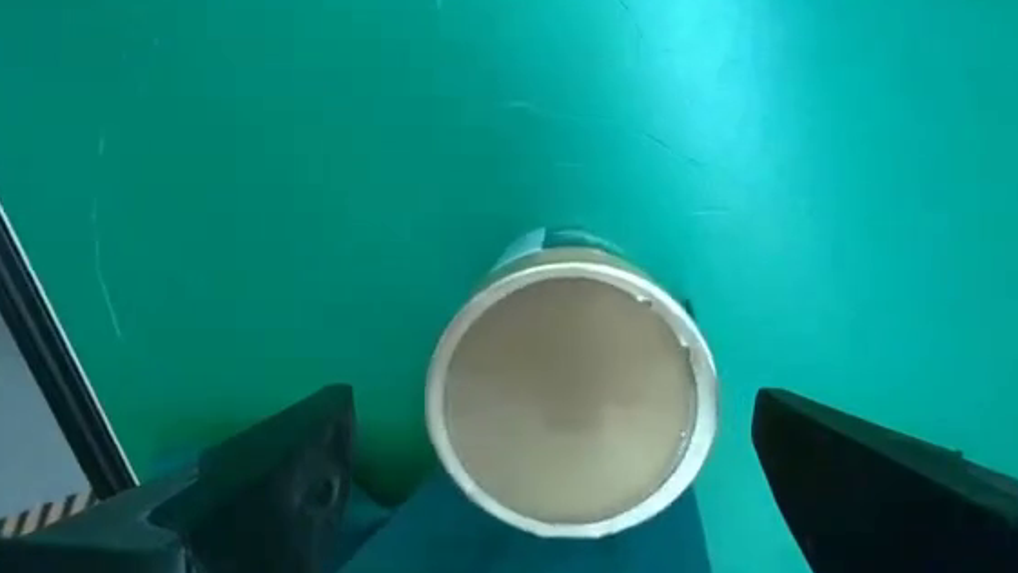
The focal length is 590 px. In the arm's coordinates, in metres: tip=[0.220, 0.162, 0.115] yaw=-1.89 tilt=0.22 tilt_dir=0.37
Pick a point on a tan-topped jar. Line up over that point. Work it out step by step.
Tan-topped jar: pixel (572, 401)
Spot straight below the gripper: (564, 397)
Offset right in the image: about 0.001 m
Offset up in the image: about -0.001 m
Image right, in the arm's axes = (cos(yaw), sin(yaw)) = (cos(-1.89), sin(-1.89)) = (-0.314, -0.949)
Image up, in the arm's axes = (-sin(yaw), cos(yaw)) = (0.949, -0.314)
Move = offset right * image right + offset up * image up = 0.001 * (-0.314, -0.949) + (-0.001) * (0.949, -0.314) = (-0.001, -0.001) m
Goal = tip + move = (0.220, 0.162) + (-0.001, -0.001) = (0.219, 0.161) m
Distance to move = sqrt((-0.001)^2 + (-0.001)^2) = 0.001 m
Lined up before moving (within 0.02 m)? 0.001 < 0.02, so yes
